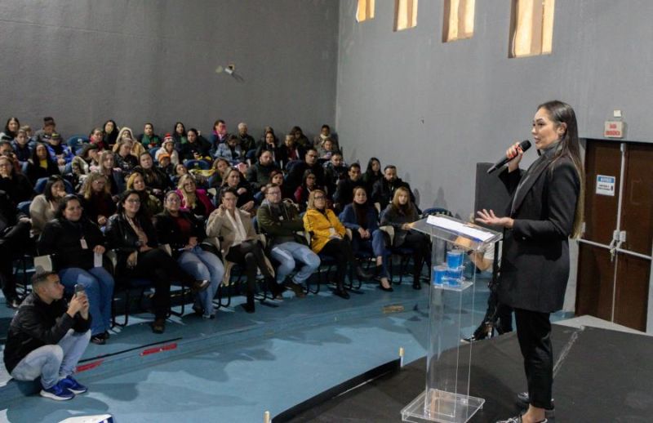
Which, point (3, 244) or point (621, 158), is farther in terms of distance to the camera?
point (621, 158)

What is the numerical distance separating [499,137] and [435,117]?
130cm

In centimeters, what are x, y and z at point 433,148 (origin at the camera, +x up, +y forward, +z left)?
(83, 872, -141)

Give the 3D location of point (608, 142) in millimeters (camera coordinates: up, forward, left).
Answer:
(646, 6223, -2641)

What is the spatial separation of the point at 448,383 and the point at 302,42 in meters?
9.26

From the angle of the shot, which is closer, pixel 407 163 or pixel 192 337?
pixel 192 337

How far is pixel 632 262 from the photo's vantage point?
609 centimetres

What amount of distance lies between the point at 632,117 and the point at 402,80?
3952mm

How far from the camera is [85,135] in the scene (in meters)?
9.71

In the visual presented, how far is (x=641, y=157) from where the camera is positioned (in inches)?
233

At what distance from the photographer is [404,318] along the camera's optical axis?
6.16 metres

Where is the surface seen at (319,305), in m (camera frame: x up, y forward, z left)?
(-0.87, 6.16, 0.06)

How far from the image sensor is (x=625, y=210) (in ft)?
20.1

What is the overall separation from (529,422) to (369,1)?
879cm

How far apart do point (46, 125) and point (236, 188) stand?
3.61 m

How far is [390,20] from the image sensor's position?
956 cm

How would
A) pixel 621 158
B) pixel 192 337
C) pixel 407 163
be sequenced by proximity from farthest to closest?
pixel 407 163 > pixel 621 158 > pixel 192 337

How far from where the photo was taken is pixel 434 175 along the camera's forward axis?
28.7 ft

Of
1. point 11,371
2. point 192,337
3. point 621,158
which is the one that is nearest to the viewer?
point 11,371

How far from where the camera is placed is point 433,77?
864 cm

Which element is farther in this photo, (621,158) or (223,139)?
(223,139)

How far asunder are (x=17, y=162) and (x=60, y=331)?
10.2 ft

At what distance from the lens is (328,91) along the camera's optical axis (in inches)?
452
